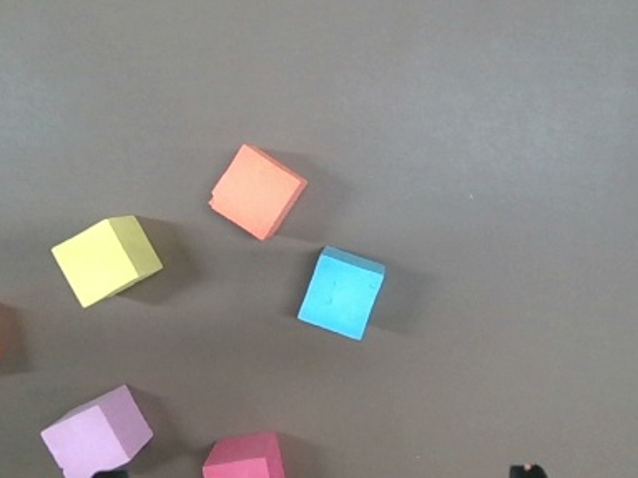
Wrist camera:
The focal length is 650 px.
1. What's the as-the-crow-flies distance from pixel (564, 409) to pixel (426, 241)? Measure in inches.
I get 8.3 in.
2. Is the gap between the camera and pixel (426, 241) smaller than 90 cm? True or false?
true
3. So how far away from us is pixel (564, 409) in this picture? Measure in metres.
Depth: 0.600 m.
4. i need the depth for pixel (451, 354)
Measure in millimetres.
It's 609 mm away.
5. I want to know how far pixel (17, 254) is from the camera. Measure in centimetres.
Approximately 65.2 cm.
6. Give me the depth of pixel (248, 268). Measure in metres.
The camera is 0.626 m from pixel (248, 268).
